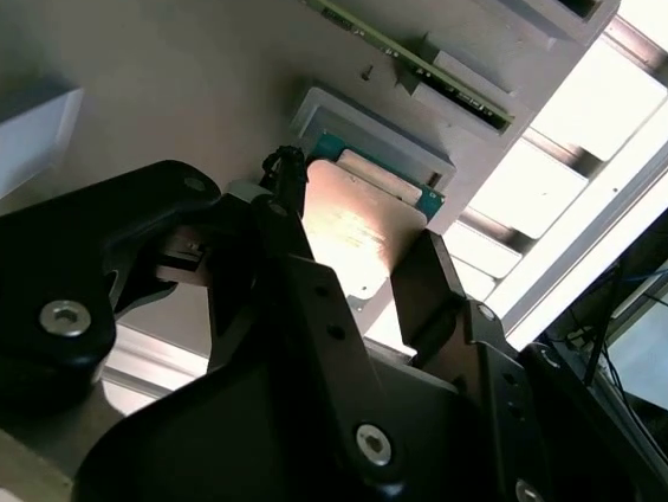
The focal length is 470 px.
How far away from the viewer does point (443, 338) sit?
Answer:
0.128 m.
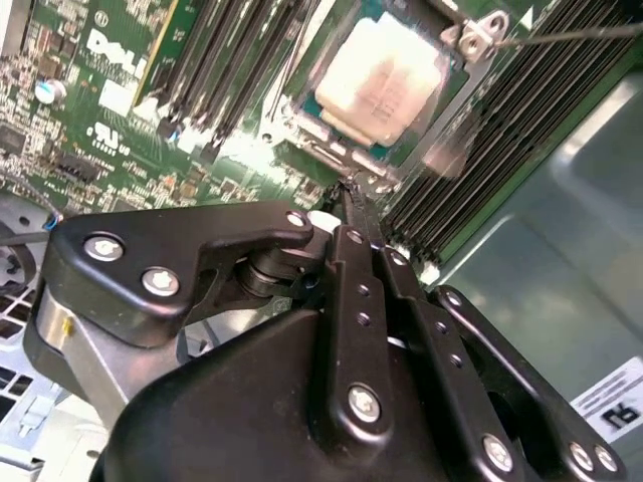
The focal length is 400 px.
How far away from the viewer does point (186, 124) sit?
Answer:
0.175 m.
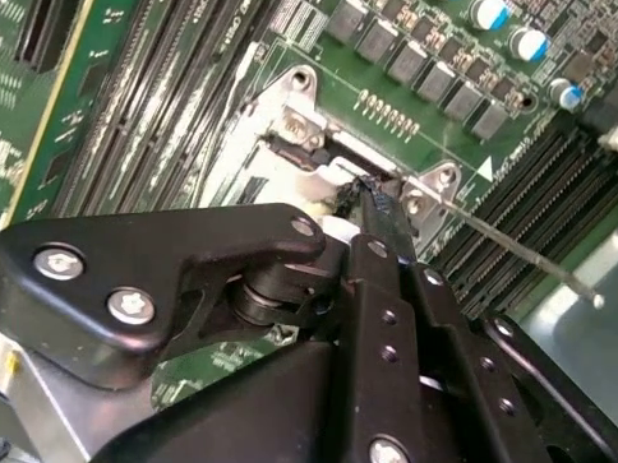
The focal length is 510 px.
How far away from the viewer does point (539, 230) sit?
Answer:
0.171 m.
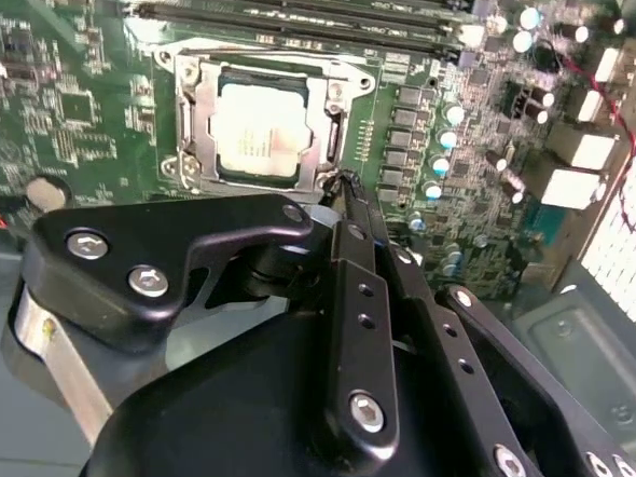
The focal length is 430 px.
How far away from the viewer does point (18, 452) sit?
Answer:
0.158 m.
